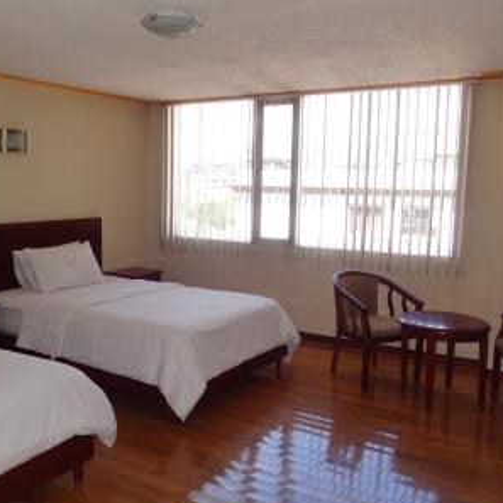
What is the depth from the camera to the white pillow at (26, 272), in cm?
467.6
